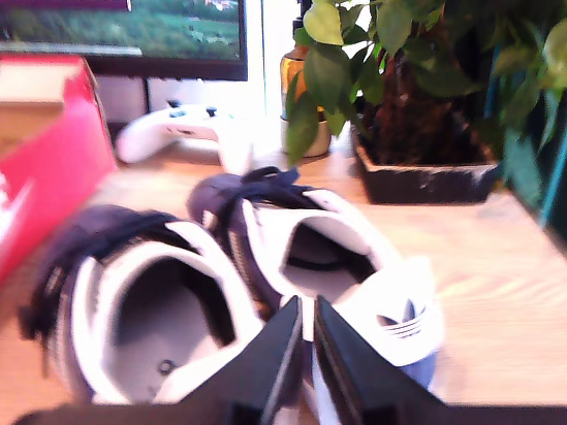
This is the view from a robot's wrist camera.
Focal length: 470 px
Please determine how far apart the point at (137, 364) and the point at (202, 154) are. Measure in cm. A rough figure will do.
32 cm.
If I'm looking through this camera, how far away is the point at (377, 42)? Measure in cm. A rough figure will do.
41 cm.
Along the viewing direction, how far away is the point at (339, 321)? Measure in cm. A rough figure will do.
11 cm.
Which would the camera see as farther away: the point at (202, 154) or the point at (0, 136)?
The point at (202, 154).
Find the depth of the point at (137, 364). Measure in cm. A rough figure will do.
29 cm.
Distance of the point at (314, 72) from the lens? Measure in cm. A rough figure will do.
42 cm.
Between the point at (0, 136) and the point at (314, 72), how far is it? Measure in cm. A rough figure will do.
33 cm.
